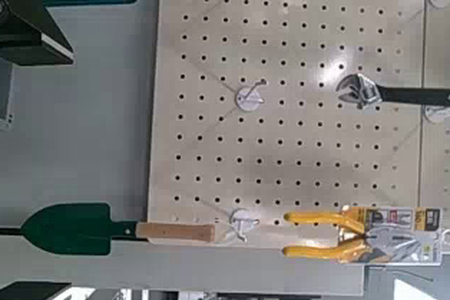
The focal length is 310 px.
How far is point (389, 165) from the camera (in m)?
0.459
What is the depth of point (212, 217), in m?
0.444
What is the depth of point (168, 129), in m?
0.443
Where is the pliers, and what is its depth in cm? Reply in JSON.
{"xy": [384, 243], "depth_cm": 36.5}
